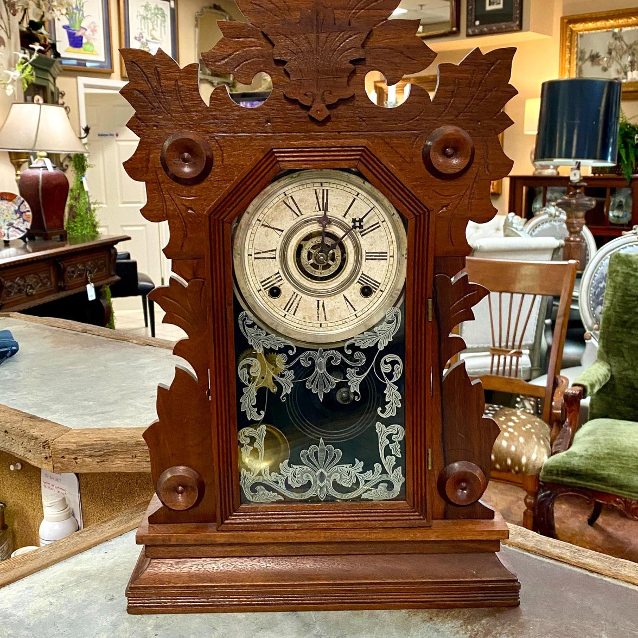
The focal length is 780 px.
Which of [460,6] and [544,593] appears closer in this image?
[544,593]

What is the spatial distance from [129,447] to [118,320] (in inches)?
230

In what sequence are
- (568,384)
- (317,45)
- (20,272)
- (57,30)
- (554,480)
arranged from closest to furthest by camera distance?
1. (317,45)
2. (554,480)
3. (568,384)
4. (20,272)
5. (57,30)

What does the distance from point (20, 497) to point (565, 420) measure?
1670 mm

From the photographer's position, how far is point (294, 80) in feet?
2.64

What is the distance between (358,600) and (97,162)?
21.7ft

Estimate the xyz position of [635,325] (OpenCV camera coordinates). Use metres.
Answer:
(1.04, 0.02, 2.58)

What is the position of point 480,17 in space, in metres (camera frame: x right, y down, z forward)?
(1.35, -2.52, 6.49)

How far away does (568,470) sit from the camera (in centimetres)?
219

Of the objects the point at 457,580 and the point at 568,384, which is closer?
the point at 457,580

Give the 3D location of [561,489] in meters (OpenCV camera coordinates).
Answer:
(0.69, 0.48, 2.22)

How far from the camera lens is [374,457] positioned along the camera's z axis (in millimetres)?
883

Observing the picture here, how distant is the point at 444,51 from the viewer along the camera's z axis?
23.6 feet

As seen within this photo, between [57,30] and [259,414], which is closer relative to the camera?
[259,414]

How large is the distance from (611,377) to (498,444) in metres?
0.47

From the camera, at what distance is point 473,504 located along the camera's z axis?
87 centimetres

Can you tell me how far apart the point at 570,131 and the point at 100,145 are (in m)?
4.62

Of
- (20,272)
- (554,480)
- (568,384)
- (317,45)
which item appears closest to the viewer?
(317,45)

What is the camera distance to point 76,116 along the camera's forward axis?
20.9 ft

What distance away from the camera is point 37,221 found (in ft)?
14.2

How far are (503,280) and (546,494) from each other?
838mm

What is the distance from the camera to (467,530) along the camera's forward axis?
860 mm

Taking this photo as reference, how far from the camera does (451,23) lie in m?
6.65
